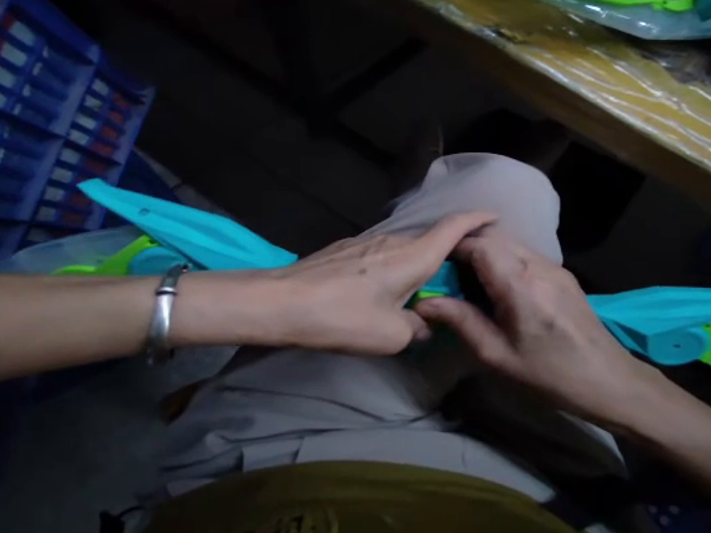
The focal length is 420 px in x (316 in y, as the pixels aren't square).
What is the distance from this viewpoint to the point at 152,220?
25.5 centimetres

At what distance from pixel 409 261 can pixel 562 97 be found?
226 millimetres

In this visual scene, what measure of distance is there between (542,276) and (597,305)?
0.091 metres

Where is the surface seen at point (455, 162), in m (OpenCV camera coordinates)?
(0.093, -0.126, 0.368)

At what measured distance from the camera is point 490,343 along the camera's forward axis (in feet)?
0.768

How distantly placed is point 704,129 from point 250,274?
1.142ft

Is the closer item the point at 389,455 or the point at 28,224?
the point at 389,455

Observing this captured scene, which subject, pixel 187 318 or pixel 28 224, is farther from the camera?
pixel 28 224

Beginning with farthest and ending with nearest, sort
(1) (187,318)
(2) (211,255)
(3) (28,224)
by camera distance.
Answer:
(3) (28,224) → (2) (211,255) → (1) (187,318)

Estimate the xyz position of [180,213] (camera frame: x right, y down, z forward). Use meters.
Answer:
(-0.103, -0.042, 0.258)

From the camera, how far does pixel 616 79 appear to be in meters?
0.273

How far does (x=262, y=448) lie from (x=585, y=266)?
0.906 meters

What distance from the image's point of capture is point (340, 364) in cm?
32.9

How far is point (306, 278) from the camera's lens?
21.7cm

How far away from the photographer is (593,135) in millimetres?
315

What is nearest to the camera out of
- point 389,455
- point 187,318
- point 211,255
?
point 187,318

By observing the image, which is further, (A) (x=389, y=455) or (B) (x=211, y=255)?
(A) (x=389, y=455)

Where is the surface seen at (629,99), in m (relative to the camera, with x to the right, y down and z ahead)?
(0.209, -0.164, 0.273)

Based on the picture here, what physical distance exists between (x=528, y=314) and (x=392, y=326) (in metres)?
0.068

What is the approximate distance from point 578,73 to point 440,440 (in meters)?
0.366

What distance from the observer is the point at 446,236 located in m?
0.238

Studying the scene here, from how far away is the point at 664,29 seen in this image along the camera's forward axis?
0.795ft

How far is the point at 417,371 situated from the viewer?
0.334 metres
